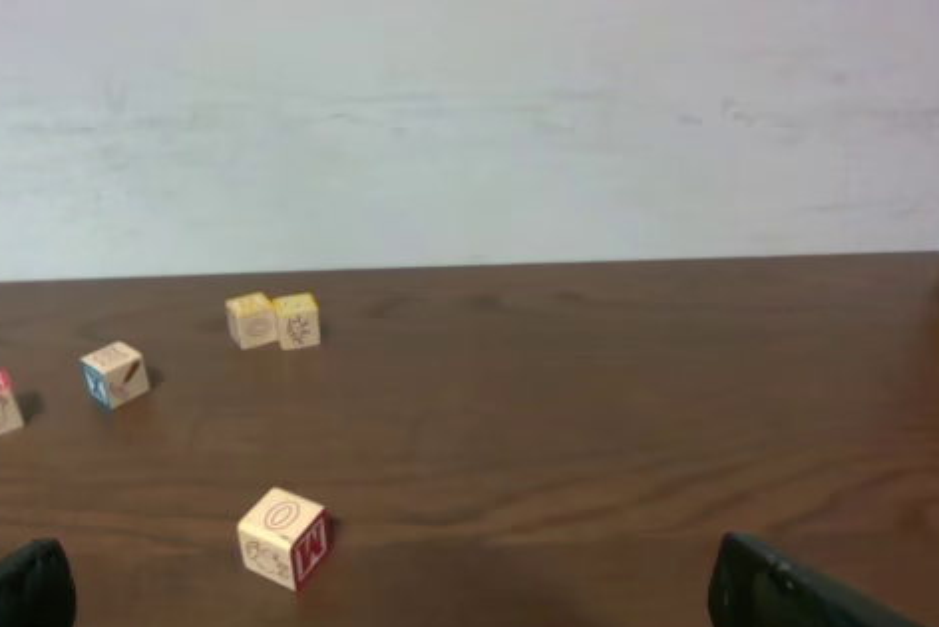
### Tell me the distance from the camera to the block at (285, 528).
about 290mm

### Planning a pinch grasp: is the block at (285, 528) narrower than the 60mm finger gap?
yes

